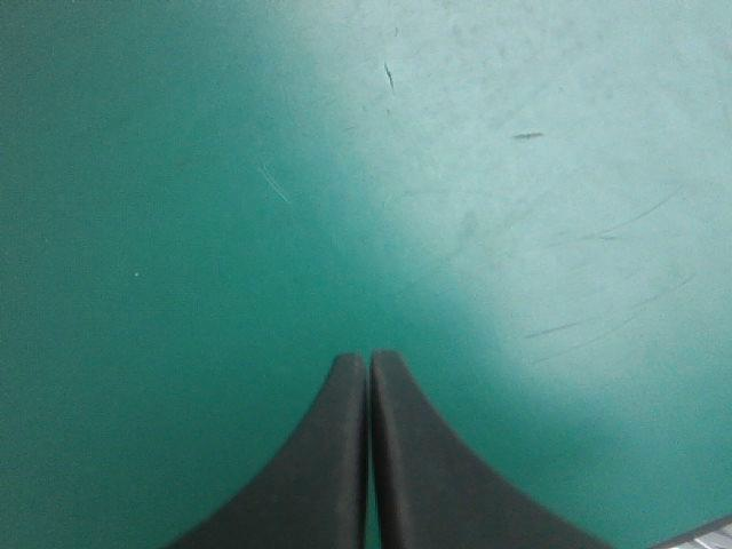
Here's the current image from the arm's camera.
What distance is the spot at (252, 29) from the camera at (inches)?
about 7.8 inches

How far is the spot at (709, 187) from me, looking through this camera (inches)?
about 6.7 inches

Find the distance between the spot at (232, 353) and the camera. Use inches.
about 7.5 inches

Checking: how far is the spot at (127, 209) from my camera right now (inches)?
about 7.8 inches

Measure the spot at (232, 353) to the spot at (127, 209), straight line. Use inches.
about 2.5 inches

Measure the spot at (353, 54) to the spot at (709, 187), straight line. Use inches.
about 4.6 inches

